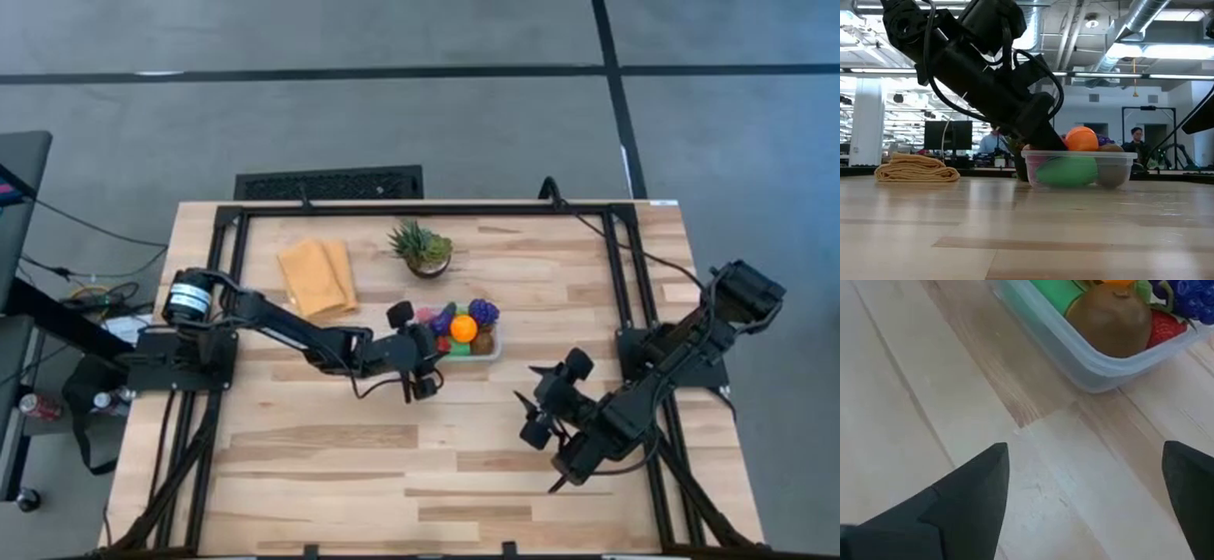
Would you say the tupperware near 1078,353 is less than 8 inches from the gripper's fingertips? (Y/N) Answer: Y
